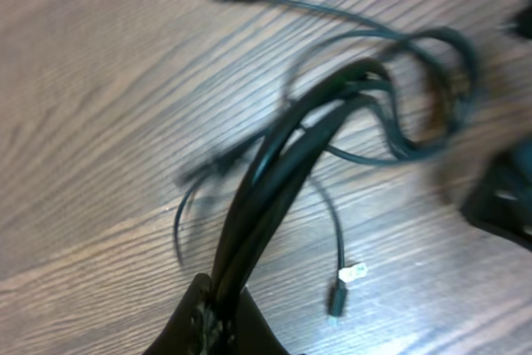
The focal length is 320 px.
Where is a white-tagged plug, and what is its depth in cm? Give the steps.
Location: (353, 272)
Edges: (339, 277), (366, 268)
Size in the image = √((366 − 339)² + (277 − 268)²) = 28 px
Actual size ≈ 2.1 cm
Distance = focal length × actual size / size in the image = 320 × 2.1 / 28 = 24.0 cm
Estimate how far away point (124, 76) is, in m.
0.27
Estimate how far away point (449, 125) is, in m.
0.23
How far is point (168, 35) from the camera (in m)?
0.27
